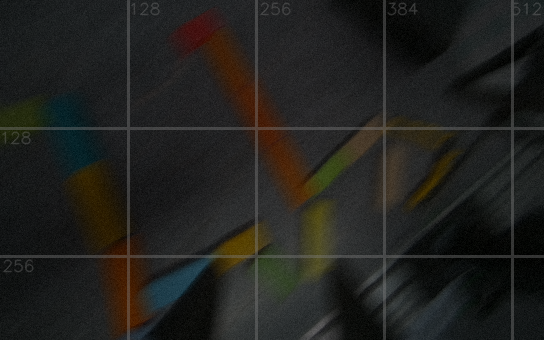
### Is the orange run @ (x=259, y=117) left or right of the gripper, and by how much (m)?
left: 0.021 m

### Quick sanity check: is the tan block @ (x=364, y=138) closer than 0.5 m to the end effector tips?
yes

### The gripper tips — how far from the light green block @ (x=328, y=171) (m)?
around 0.211 m

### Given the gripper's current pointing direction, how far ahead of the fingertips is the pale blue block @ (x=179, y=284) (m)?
around 0.078 m

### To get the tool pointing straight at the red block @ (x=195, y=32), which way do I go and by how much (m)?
left: 0.115 m, up: 0.124 m

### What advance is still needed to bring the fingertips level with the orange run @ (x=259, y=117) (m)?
around 0.213 m

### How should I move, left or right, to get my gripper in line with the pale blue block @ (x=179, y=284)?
left

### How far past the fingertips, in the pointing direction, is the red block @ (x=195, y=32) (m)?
around 0.267 m

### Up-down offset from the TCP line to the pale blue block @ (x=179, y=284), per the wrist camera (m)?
down: 0.132 m

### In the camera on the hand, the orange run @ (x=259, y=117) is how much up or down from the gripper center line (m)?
up: 0.021 m

